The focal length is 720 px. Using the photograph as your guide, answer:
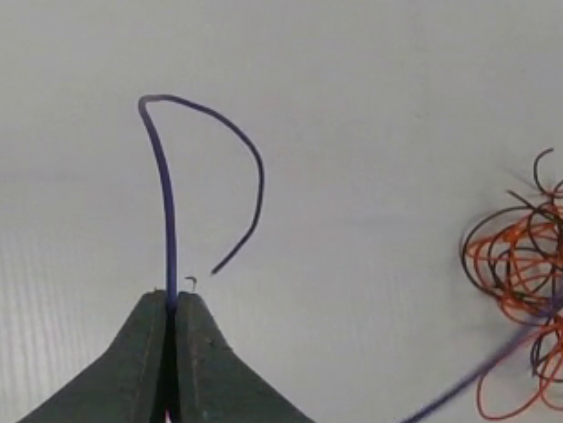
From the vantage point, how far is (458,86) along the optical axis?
1.528 feet

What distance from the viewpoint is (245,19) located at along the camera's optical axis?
39.9cm

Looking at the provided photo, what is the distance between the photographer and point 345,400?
385mm

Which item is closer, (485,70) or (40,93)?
(40,93)

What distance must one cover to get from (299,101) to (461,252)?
0.438 feet

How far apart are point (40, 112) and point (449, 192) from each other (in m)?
0.245

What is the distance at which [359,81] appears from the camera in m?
0.429

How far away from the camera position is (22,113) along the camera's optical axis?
32.7 cm

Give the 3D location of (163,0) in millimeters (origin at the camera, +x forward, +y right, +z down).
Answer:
(376, -64, -111)

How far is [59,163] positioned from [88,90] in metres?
0.041

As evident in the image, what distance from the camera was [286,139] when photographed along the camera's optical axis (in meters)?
0.397

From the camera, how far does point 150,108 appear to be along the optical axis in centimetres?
36.0

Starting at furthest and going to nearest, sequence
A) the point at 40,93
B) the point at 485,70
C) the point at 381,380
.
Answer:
1. the point at 485,70
2. the point at 381,380
3. the point at 40,93

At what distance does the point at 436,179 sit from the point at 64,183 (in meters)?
0.224

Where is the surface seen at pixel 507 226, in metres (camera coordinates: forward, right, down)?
(0.463, 0.136, 0.010)

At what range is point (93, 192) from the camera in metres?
0.337

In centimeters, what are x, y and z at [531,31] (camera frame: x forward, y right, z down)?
(50.7, 16.4, -11.9)

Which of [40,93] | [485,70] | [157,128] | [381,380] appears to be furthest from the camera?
[485,70]

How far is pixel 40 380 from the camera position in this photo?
12.17 inches

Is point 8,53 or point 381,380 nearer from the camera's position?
point 8,53

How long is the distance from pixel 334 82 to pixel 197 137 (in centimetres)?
9.5

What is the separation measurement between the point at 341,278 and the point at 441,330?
7.2 cm

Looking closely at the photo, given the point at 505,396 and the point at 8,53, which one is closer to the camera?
the point at 8,53
